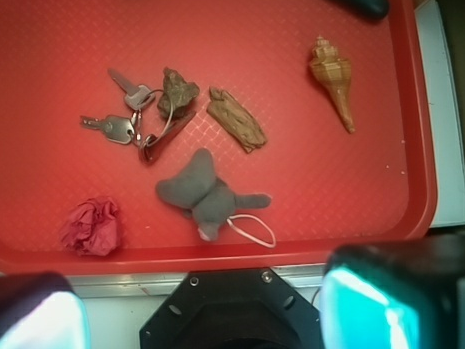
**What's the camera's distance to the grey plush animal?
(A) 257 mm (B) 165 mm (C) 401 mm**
(A) 257 mm

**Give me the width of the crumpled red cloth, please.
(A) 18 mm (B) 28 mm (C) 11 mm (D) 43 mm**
(D) 43 mm

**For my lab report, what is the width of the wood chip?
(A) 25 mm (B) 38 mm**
(A) 25 mm

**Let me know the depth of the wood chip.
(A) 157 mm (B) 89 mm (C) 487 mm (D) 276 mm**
(D) 276 mm

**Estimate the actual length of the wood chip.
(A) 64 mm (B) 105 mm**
(A) 64 mm

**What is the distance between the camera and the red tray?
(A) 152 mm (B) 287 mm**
(B) 287 mm

